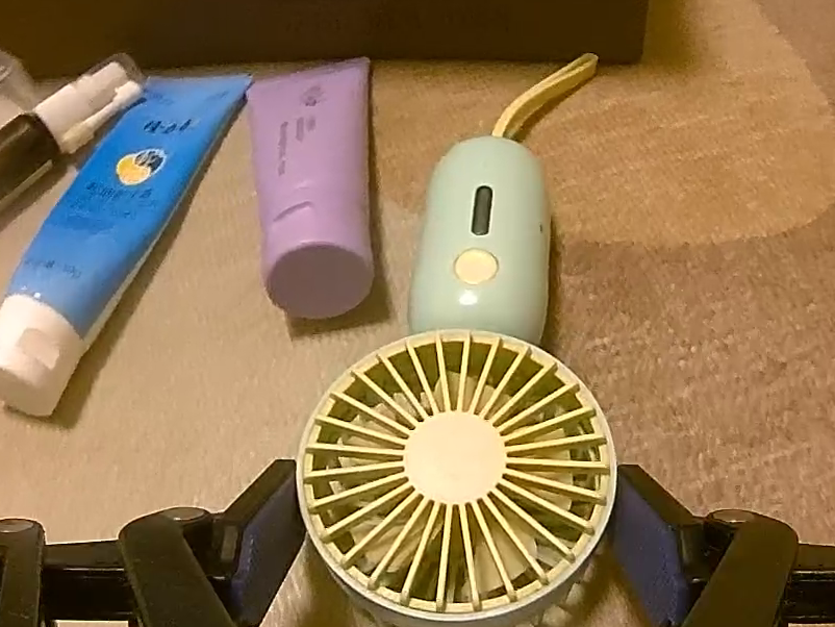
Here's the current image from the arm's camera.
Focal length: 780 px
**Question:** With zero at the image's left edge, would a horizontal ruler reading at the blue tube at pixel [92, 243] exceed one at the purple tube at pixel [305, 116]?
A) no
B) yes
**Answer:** A) no

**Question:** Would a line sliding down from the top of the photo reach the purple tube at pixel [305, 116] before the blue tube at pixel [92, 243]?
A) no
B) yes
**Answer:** B) yes

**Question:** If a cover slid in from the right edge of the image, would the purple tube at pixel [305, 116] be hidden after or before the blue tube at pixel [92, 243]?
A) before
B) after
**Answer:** A) before

